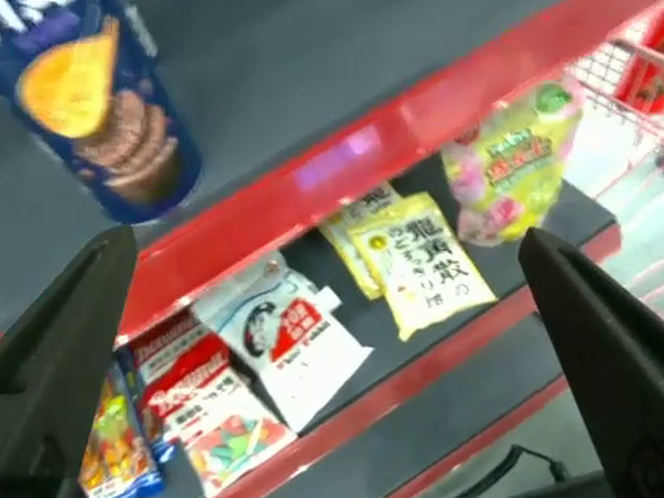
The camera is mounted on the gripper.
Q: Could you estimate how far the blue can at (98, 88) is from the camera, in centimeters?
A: 19.6
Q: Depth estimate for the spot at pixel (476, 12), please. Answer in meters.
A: 0.304
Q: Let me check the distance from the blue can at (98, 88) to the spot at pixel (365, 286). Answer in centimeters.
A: 50.6
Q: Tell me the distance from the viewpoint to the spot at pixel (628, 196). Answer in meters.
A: 1.239
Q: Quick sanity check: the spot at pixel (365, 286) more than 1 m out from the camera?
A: no
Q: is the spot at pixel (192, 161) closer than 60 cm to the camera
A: yes
